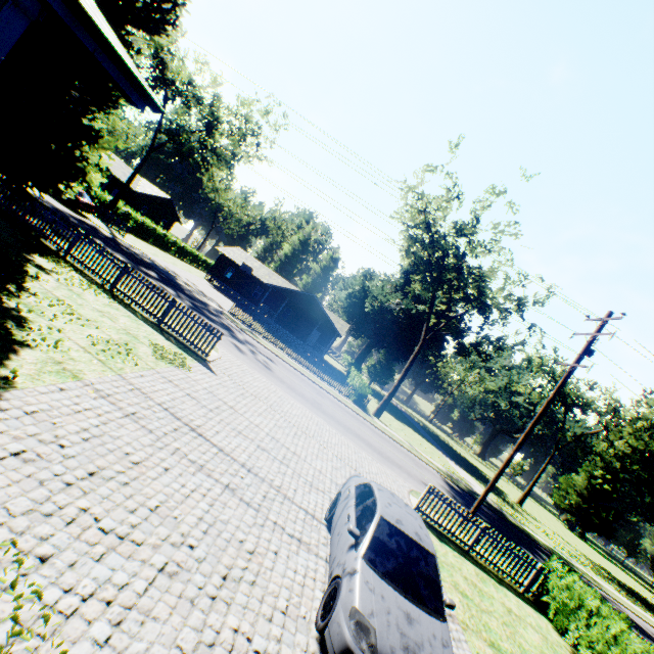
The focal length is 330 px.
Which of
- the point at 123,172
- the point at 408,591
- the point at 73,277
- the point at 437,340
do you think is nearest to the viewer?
the point at 408,591

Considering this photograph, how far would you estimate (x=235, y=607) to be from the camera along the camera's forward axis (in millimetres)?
4438

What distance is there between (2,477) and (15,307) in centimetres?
554

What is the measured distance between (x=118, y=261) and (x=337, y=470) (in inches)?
480

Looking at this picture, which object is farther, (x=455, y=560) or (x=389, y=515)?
(x=455, y=560)

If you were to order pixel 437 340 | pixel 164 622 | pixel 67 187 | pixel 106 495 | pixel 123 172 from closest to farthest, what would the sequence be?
pixel 164 622, pixel 106 495, pixel 67 187, pixel 123 172, pixel 437 340

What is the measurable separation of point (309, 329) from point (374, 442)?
27200 millimetres

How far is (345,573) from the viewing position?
16.9 ft

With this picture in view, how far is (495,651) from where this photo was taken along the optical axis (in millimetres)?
7555

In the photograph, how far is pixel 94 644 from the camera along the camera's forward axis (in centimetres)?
316

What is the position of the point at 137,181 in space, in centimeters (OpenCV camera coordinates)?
(-2638, -2026, 4550)

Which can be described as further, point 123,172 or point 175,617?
point 123,172

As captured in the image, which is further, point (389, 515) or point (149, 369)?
point (149, 369)

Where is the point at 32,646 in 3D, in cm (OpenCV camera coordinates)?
(-260, 282, 288)

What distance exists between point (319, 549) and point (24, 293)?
31.4 ft

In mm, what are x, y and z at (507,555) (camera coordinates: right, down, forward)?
(6899, 8736, 12508)

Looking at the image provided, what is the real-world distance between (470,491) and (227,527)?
2599 cm

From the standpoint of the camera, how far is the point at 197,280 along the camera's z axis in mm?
38375

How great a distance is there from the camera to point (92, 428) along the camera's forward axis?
5.75m

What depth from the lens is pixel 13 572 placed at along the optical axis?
3262 millimetres

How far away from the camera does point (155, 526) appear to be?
4.78m

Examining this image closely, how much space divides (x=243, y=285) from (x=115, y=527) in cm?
4351

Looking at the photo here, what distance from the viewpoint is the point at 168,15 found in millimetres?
14336
